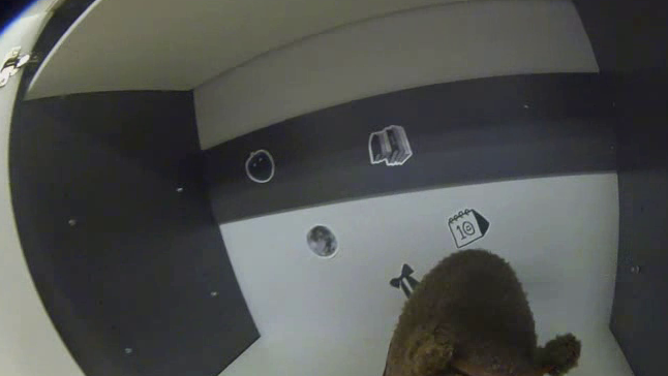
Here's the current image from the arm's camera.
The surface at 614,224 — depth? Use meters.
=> 0.246 m
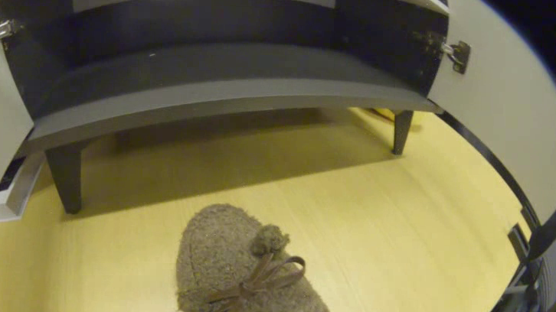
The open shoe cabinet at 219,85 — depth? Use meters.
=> 0.215 m
